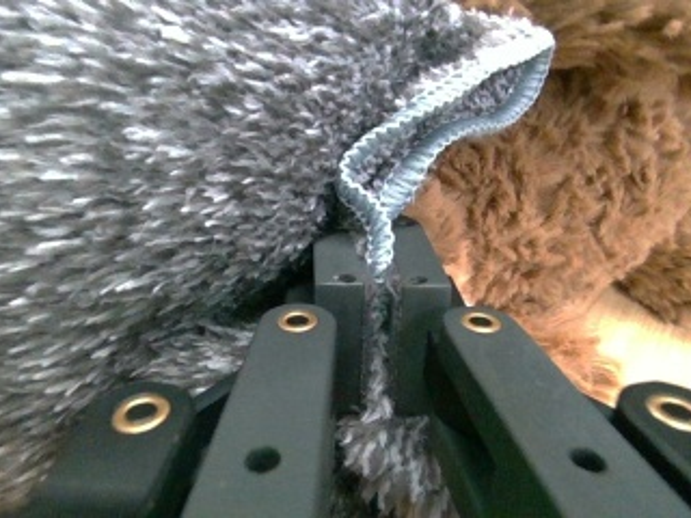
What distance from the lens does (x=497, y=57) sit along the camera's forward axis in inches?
4.28

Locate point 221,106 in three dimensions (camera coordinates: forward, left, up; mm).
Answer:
(75, 20, 25)

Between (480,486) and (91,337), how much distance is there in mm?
64

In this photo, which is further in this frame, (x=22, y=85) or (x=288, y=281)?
(x=288, y=281)

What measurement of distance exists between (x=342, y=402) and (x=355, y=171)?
0.156 feet

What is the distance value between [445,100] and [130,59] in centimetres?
6.4

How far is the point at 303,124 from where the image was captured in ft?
0.327

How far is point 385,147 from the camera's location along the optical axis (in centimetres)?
10.2

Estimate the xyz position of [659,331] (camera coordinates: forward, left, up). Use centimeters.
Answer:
(22.3, -14.7, -3.4)

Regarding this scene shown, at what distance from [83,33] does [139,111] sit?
0.012 metres

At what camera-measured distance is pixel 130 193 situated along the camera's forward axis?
0.081 metres

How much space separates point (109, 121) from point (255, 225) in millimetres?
31

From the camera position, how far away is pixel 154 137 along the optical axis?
0.080 meters

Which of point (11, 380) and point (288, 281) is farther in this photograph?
point (288, 281)

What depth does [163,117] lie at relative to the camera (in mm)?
71

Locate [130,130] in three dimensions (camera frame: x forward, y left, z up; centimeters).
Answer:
(7.0, 3.3, 2.0)

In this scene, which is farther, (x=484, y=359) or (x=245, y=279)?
(x=245, y=279)

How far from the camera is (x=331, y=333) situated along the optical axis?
75 mm

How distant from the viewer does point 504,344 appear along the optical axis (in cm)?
7.3

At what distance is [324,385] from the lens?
2.48 inches

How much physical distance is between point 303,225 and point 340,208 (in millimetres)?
12
